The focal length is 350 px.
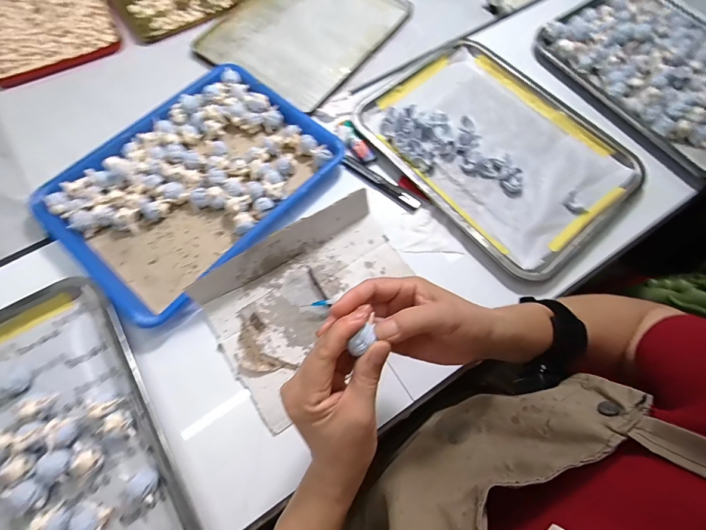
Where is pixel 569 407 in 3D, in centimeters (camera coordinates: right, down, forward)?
(15.9, 10.4, 25.7)

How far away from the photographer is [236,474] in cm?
36.5

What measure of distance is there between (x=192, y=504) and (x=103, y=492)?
9.2 centimetres

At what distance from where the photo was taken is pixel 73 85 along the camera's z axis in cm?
52.0

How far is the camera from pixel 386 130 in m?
0.497

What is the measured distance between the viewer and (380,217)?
45.2 cm

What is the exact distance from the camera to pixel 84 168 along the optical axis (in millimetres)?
438

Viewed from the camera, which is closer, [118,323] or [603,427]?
[603,427]

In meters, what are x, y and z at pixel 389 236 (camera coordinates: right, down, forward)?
(0.046, -0.036, 0.449)

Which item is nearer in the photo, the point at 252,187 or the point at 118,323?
the point at 118,323

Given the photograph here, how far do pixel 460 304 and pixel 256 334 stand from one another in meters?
0.230

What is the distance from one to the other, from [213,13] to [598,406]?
2.381 feet

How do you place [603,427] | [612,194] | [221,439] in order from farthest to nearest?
1. [612,194]
2. [221,439]
3. [603,427]

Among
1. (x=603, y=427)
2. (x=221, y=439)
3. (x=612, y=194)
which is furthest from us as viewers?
(x=612, y=194)

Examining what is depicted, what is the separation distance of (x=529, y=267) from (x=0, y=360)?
60.2 cm

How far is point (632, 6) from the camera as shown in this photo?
0.467 meters

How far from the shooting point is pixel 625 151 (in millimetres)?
441

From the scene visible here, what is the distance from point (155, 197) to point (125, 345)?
7.17 inches

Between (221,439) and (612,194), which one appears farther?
(612,194)

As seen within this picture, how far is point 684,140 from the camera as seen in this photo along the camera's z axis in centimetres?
42.7

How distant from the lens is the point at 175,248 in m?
0.432

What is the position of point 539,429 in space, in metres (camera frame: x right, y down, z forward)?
(0.140, 0.123, 0.264)

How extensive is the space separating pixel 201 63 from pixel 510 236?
1.695ft
